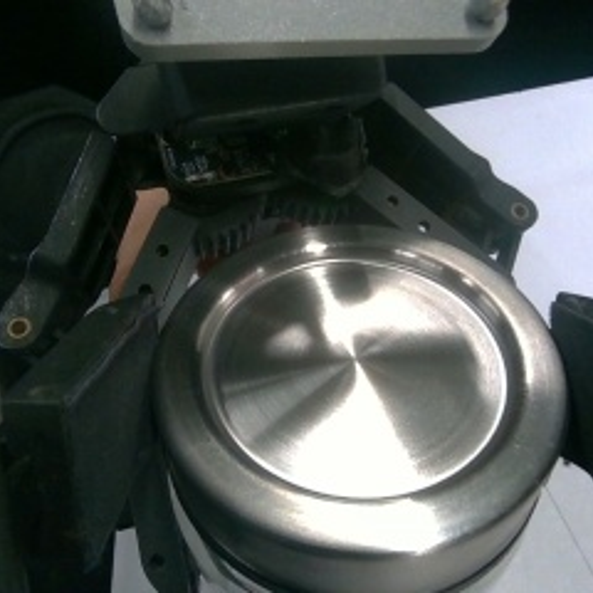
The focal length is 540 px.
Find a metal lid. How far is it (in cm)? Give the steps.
Pixel: (359, 364)
Edges: (156, 408), (564, 408)
Size in pixels = 564 - 156 = 408 px
Actual size ≈ 5.9 cm
Distance from the camera = focal length × actual size / size in pixels = 540 × 5.9 / 408 = 7.8 cm
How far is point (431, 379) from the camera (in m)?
0.08
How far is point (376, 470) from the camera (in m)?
0.07
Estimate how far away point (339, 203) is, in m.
0.13
